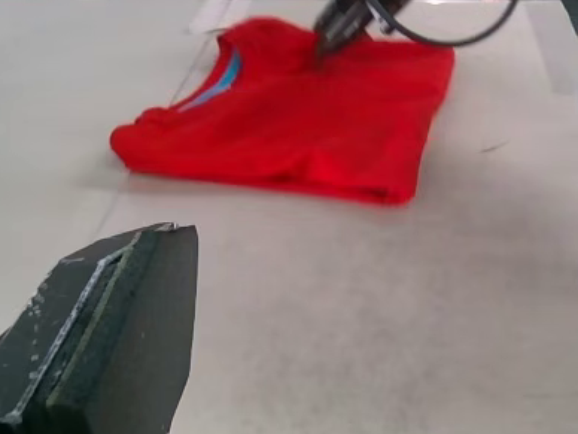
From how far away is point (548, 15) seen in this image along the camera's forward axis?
0.607 m

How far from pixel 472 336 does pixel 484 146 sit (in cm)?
18.4

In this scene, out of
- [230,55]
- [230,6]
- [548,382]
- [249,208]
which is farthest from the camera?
[230,6]

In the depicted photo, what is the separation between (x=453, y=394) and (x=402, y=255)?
0.101 meters

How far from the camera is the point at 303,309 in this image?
13.66 inches

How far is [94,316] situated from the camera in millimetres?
68

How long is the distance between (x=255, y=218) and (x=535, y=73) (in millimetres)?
302

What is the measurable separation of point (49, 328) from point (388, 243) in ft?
1.071

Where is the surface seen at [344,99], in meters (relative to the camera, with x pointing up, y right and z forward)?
(0.101, 0.048, 0.502)

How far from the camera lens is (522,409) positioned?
0.930 ft

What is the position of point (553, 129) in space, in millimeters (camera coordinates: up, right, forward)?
(71, 212, 457)

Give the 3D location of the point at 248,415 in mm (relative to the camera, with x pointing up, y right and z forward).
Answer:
(-99, -20, 300)

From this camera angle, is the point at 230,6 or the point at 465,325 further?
the point at 230,6

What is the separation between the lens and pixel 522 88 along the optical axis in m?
0.504

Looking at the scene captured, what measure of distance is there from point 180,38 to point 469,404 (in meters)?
0.509

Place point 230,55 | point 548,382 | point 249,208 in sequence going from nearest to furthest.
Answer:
point 548,382, point 249,208, point 230,55

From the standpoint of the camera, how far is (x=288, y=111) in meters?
0.497

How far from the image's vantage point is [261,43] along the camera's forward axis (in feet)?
1.810

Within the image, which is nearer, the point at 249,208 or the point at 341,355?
the point at 341,355

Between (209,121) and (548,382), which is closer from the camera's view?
(548,382)

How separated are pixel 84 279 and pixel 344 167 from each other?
0.363 meters

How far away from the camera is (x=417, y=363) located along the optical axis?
311mm

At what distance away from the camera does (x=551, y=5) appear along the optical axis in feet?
2.048
